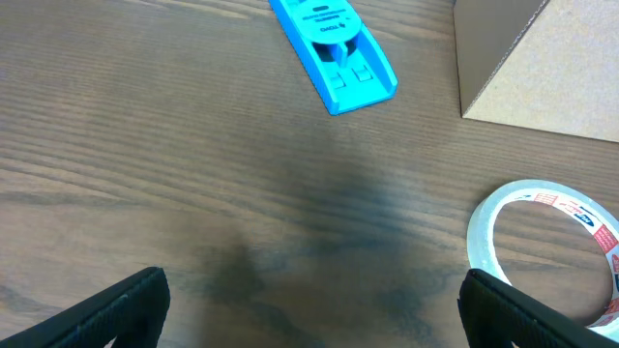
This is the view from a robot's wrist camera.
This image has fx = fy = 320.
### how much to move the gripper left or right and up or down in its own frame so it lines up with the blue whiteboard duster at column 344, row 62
You'd move 25 mm to the right and 44 mm up.

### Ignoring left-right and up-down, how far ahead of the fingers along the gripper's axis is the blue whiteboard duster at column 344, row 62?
Close to 178 mm.

